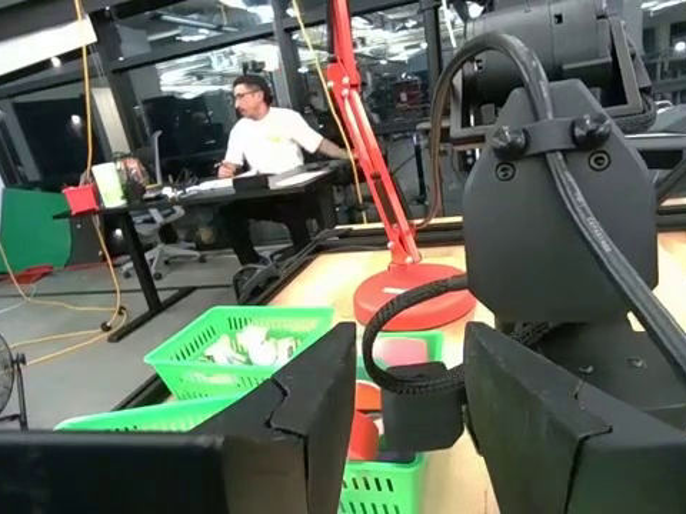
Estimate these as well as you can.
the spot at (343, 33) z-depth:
48.7cm.
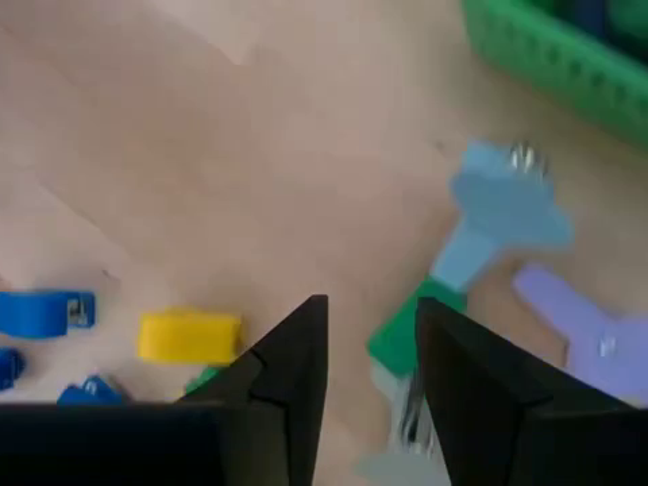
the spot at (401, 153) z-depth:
17.1cm.
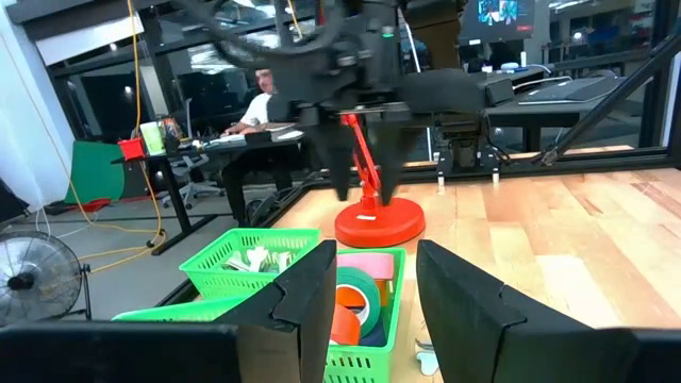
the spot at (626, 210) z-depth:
51.1cm.
